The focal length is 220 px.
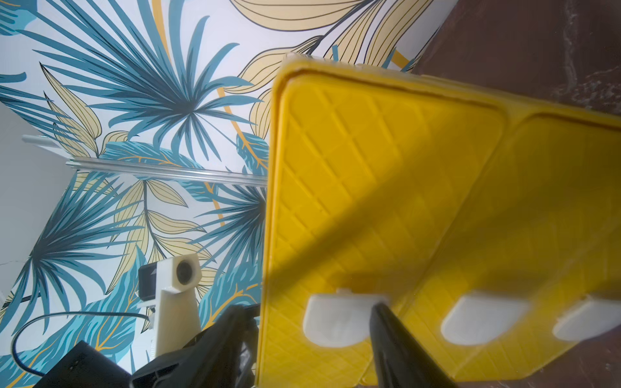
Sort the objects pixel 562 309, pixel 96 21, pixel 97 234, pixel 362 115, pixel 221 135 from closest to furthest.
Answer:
1. pixel 362 115
2. pixel 562 309
3. pixel 96 21
4. pixel 221 135
5. pixel 97 234

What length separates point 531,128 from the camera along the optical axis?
0.066m

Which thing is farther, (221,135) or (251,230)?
(251,230)

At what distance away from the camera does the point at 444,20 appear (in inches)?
12.67

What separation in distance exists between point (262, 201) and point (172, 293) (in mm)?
639

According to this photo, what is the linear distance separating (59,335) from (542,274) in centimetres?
96.9

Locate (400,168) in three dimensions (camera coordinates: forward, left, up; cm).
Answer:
(6.9, -3.0, 0.6)

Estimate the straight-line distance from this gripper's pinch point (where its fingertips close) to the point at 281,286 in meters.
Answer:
0.016

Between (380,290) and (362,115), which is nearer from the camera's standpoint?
(362,115)

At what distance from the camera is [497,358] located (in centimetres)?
14.6

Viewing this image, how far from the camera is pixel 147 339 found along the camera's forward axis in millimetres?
616

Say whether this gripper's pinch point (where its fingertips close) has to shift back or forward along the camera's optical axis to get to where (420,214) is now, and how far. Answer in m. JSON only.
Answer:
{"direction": "back", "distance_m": 0.017}

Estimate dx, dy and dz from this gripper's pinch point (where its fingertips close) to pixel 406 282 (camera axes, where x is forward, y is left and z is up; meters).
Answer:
(0.001, -0.044, 0.013)

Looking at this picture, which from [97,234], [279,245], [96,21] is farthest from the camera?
[97,234]

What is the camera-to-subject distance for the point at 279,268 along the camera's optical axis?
0.091 meters

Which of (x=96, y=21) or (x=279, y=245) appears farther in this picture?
(x=96, y=21)

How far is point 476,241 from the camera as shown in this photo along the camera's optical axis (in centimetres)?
8.5

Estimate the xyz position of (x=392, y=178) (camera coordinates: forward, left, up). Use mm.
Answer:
(70, -28, 4)

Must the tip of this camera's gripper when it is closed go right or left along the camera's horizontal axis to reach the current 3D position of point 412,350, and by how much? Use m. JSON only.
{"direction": "right", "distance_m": 0.033}

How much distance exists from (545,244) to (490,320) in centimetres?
4.2

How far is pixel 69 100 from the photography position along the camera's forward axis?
0.542m

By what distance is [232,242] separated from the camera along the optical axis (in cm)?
75.9

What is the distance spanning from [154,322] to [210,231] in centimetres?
60.7

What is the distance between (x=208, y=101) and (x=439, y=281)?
1.881 feet

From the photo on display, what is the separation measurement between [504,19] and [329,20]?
235mm

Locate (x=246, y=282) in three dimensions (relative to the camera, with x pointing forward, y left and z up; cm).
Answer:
(72.0, 19.3, -28.3)

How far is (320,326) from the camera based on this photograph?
0.336ft
